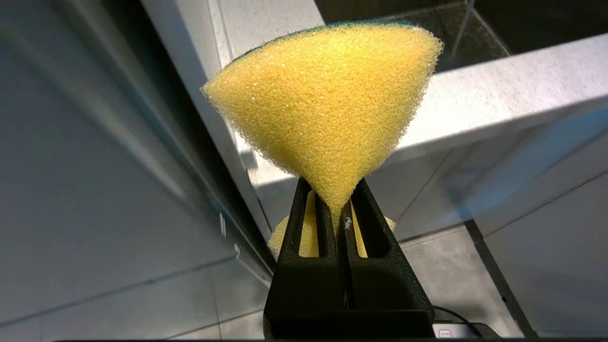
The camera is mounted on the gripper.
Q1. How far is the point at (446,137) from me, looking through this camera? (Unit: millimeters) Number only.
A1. 399

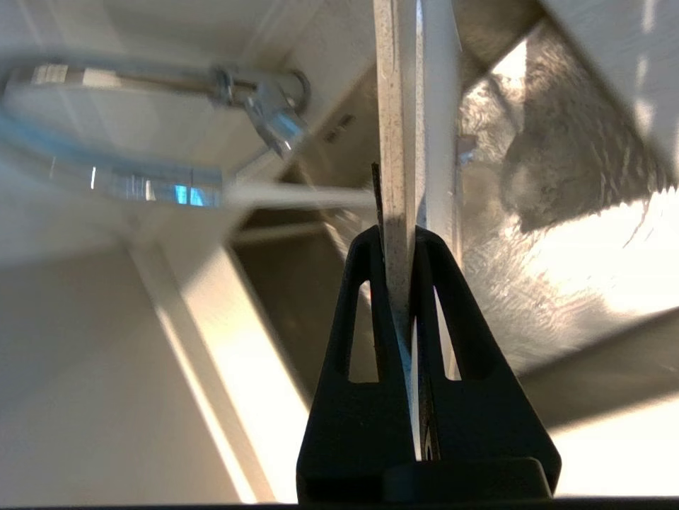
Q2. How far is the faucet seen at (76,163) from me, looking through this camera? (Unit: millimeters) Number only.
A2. 308

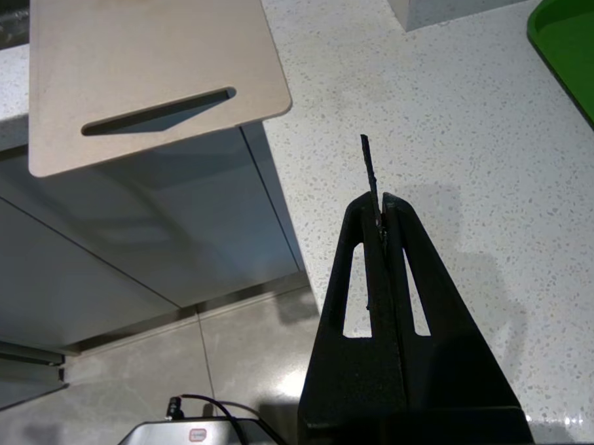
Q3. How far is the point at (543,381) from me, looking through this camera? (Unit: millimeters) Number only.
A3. 284

